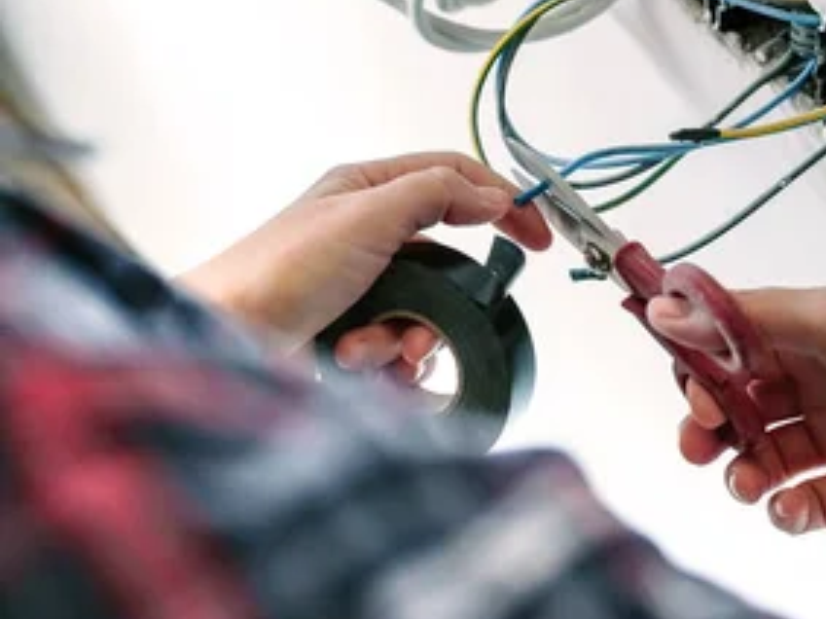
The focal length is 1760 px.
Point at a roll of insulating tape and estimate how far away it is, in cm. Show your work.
Position in the image: (456, 325)
Opposite edges: (392, 264), (526, 398)
Apparent size = sqrt((526 - 392)^2 + (398 - 264)^2) = 190 px
Real size: about 7.5 cm
Distance = focal length * real size / apparent size = 1760 * 7.5 / 190 = 69.5 cm
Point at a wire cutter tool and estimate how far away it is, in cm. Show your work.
Position in the image: (664, 281)
Opposite edges: (512, 141), (763, 433)
Apparent size = sqrt((763 - 512)^2 + (433 - 141)^2) = 385 px
Real size: about 14.9 cm
Distance = focal length * real size / apparent size = 1760 * 14.9 / 385 = 68.1 cm
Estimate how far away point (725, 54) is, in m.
0.735
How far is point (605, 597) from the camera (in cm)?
36.5
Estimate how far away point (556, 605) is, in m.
0.360
